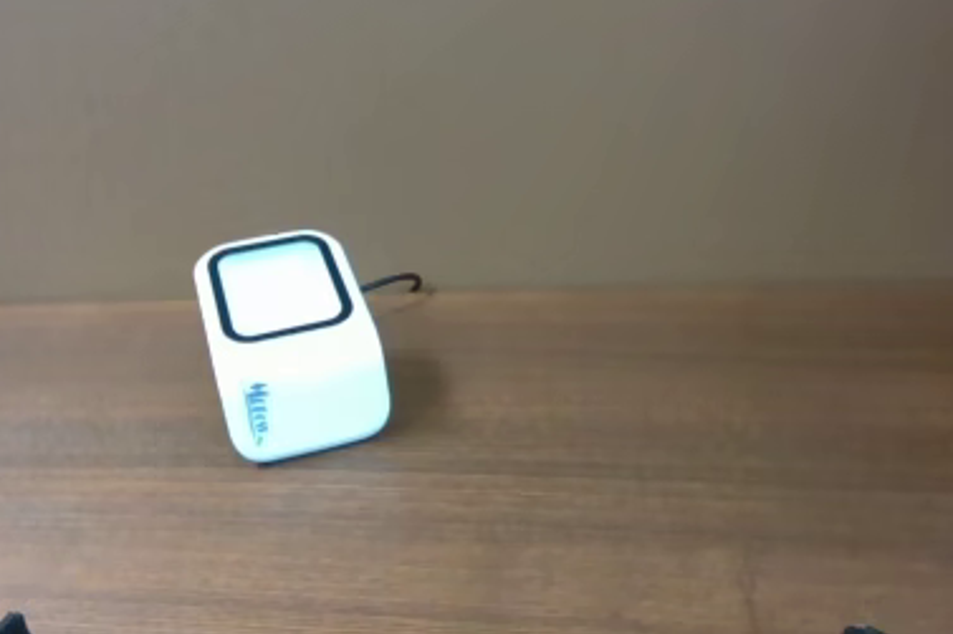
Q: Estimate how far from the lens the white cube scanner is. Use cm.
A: Roughly 43.0 centimeters from the viewpoint.
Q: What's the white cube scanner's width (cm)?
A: About 8.5 centimeters.
